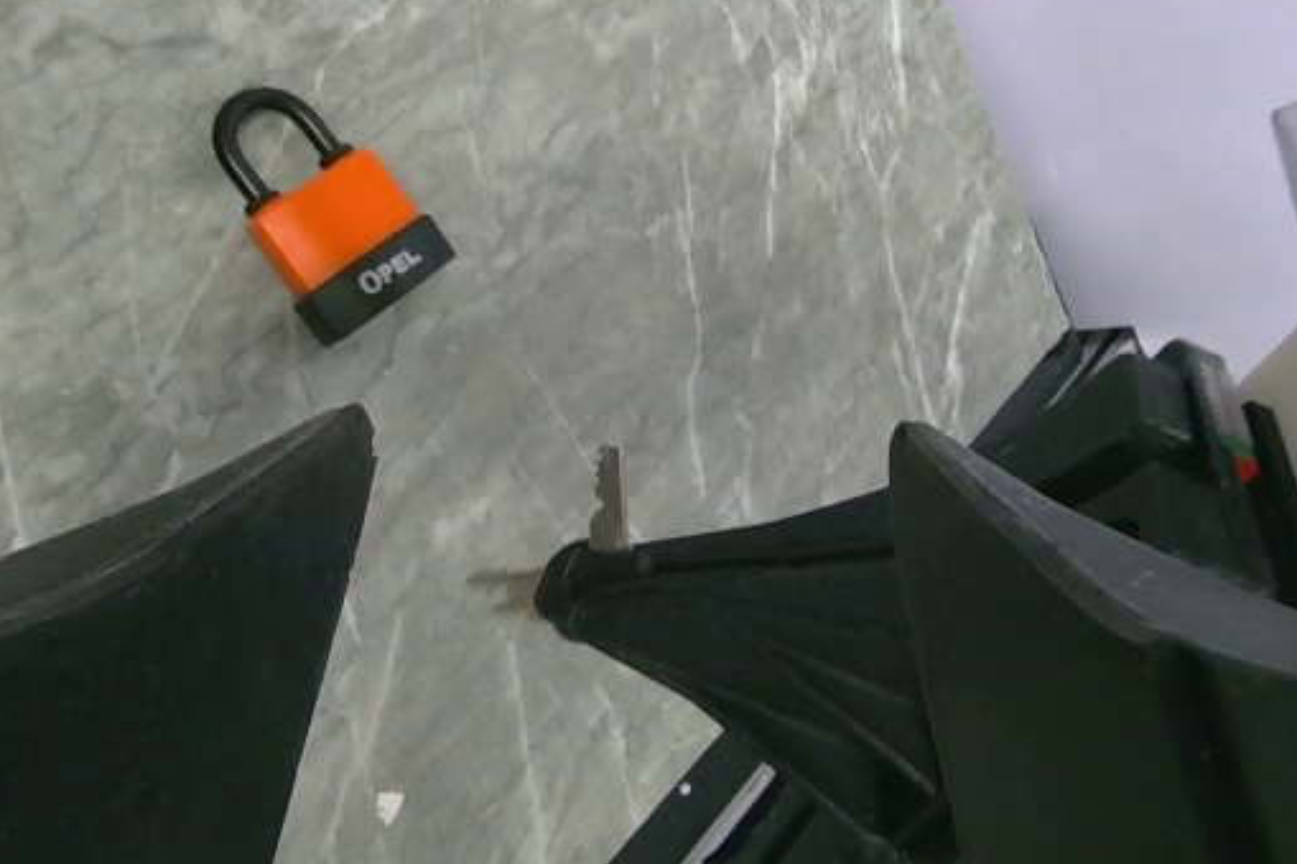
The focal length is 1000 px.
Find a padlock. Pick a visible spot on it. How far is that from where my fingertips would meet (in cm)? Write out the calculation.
Where the fingertips would meet: at (627, 438), depth ≈ 14.9 cm
Padlock: at (350, 243), depth ≈ 28.1 cm
Ahead = object depth − fingertip depth = 28.1 − 14.9 = 13.2 cm
Right of the fingertips ≈ -8.3 cm
Down from the fingertips ≈ -3.9 cm
Distance = √(ahead² + right² + down²) = √(13.2² + (-8.3)² + (-3.9)²) = 16.1 cm
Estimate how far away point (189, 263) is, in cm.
27.4
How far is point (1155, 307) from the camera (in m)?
0.58
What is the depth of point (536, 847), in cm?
32.1
